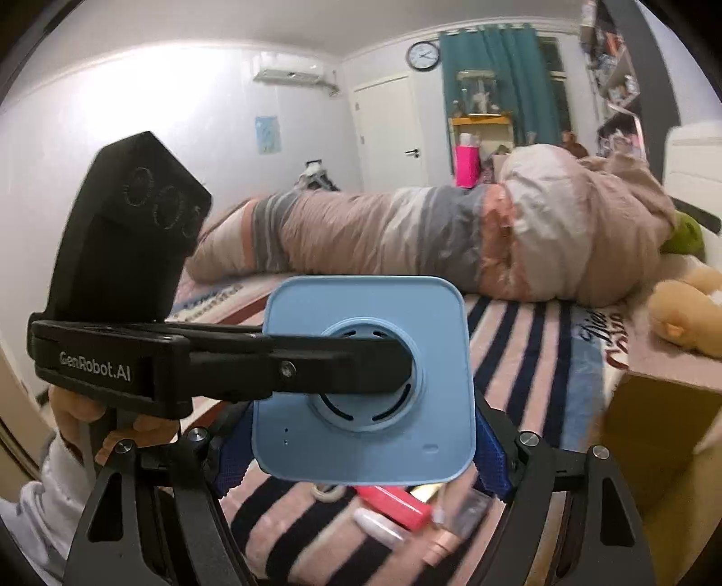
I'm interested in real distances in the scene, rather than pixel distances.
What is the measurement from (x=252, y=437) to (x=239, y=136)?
2.825m

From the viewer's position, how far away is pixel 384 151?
310.5 cm

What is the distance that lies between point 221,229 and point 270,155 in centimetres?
203.9

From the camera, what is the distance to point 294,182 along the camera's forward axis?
8.849 feet

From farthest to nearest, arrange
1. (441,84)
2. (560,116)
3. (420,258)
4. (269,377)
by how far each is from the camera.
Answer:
1. (441,84)
2. (560,116)
3. (420,258)
4. (269,377)

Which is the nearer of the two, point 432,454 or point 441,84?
point 432,454

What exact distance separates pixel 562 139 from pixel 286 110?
9.406 feet

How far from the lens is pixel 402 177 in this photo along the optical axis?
10.345 feet

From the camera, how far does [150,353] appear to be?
45mm

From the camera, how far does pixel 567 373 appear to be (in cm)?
35.3

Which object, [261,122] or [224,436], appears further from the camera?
[261,122]

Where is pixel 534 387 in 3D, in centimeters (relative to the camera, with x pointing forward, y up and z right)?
(34.9, -12.2, 26.5)

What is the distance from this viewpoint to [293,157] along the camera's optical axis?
8.570 ft

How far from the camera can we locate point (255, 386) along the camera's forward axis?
0.065 meters

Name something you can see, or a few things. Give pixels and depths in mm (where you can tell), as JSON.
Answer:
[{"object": "brown cardboard box", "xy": [650, 420]}, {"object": "pink tube", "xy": [391, 499], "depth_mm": 225}, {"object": "blue box", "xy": [361, 451], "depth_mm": 80}]

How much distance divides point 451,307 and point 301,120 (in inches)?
129.63

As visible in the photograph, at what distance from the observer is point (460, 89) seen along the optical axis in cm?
205.3

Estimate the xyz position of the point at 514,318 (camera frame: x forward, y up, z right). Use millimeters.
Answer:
(524, -23, 327)
